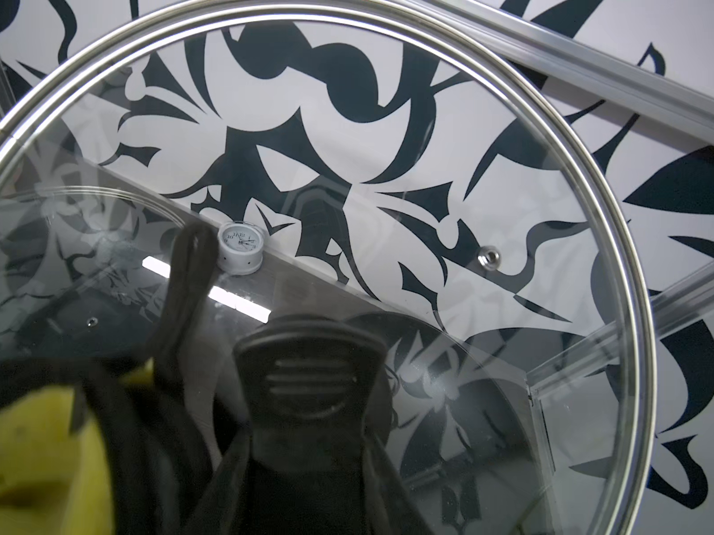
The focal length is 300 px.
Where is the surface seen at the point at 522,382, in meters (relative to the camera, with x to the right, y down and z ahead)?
(0.298, 0.198, 0.597)

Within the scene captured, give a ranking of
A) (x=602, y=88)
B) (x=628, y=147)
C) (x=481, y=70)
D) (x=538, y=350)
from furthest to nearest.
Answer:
(x=538, y=350) → (x=628, y=147) → (x=602, y=88) → (x=481, y=70)

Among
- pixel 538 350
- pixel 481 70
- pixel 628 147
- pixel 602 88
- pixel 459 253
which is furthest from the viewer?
pixel 538 350

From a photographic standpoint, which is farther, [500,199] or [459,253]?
[459,253]

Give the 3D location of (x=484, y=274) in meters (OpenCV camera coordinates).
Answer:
(0.214, 0.011, 0.552)

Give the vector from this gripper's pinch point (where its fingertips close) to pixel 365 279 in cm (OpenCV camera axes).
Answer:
(2.0, -2.9, 50.9)

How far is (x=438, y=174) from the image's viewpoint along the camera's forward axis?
466 mm

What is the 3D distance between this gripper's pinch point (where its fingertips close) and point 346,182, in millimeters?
444

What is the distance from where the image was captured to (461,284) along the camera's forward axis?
1.877 feet

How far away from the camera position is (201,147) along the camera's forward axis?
50.7 cm

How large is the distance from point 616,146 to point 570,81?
0.347 feet

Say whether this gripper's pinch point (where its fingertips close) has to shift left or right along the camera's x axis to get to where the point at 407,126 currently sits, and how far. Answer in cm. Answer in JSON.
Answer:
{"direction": "right", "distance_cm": 7.5}

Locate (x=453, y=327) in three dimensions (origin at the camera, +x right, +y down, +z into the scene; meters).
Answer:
(0.189, 0.114, 0.636)

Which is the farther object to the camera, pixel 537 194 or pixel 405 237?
pixel 405 237

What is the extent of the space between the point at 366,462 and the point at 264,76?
1.593ft

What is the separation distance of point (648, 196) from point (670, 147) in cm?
5.9

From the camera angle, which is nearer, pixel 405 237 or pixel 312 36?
pixel 312 36

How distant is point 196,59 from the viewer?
0.424m

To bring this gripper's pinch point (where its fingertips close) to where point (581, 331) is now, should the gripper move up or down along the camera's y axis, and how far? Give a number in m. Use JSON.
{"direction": "down", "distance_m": 0.054}

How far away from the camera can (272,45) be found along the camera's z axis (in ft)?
1.319

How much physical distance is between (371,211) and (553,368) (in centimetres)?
42.9

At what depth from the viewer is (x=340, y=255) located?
58.3 centimetres

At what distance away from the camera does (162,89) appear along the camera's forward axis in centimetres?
45.7

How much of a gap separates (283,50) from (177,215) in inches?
12.96

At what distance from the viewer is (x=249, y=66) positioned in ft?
1.383

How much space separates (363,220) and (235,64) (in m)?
0.297

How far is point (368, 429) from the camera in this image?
80mm
